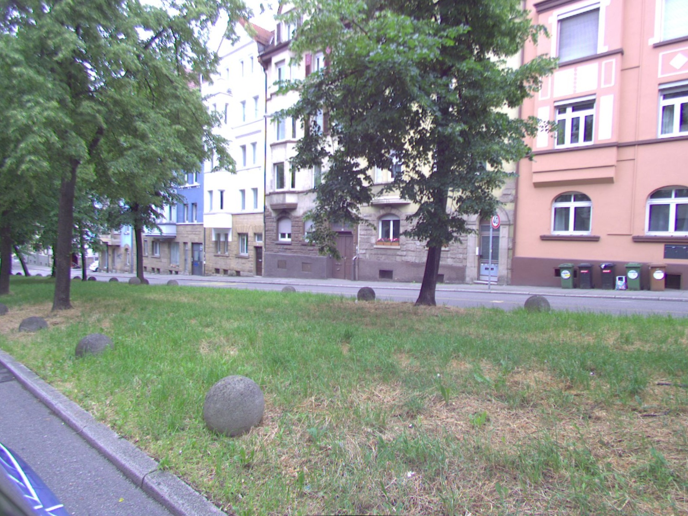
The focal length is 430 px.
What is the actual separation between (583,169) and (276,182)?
18912 mm

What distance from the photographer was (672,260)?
14019 millimetres

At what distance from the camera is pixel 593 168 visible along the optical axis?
50.6ft

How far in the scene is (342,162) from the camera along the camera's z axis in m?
8.19

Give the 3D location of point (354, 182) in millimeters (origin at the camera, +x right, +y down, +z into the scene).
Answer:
(215, -1382, 8143)

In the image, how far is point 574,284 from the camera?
15.8 metres

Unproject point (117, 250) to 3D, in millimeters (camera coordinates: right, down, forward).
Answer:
(-26307, -903, 50834)

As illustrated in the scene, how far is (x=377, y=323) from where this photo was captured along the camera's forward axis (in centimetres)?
731

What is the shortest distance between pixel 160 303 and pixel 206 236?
25.6 metres

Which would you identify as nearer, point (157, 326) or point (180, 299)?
point (157, 326)

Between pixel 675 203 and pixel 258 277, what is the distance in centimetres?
2464

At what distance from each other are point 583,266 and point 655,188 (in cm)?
342

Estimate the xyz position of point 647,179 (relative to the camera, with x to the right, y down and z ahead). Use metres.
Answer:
(10.51, -2.66, 14.47)

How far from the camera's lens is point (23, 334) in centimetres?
856

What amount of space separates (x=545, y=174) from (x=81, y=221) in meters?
23.1

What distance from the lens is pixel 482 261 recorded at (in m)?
19.1

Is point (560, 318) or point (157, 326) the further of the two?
point (157, 326)

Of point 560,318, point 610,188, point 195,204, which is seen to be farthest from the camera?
point 195,204

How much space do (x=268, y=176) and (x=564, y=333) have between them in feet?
85.8

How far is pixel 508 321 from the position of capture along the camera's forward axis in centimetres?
708

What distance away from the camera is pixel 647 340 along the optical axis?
526cm

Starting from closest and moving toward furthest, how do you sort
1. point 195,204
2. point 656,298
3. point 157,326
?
point 157,326 < point 656,298 < point 195,204

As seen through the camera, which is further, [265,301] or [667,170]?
[667,170]
